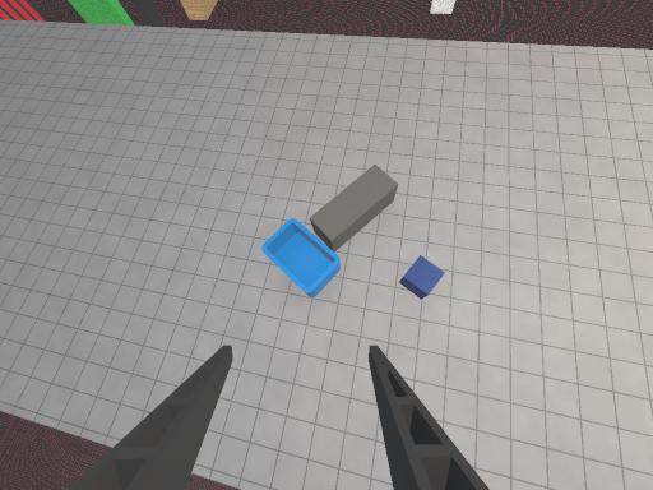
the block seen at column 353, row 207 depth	16.1 inches
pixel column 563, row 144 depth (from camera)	18.7 inches
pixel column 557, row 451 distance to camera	13.2 inches
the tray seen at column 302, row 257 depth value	17.6 inches
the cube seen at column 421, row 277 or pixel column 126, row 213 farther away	pixel column 126, row 213
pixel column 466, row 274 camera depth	16.4 inches
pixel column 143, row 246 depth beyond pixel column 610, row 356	4.8 inches
